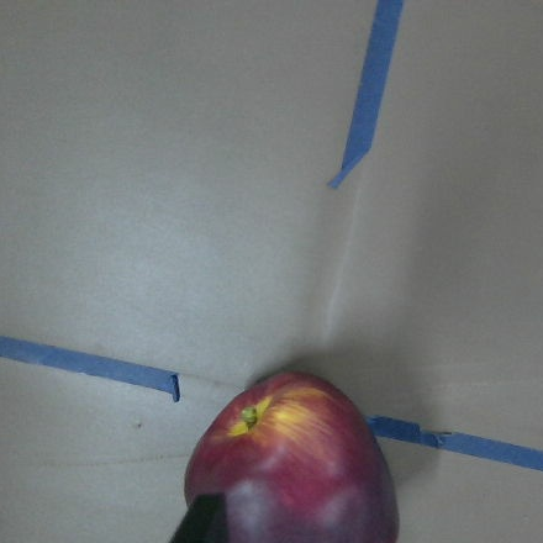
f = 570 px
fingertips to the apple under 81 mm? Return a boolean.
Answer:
True
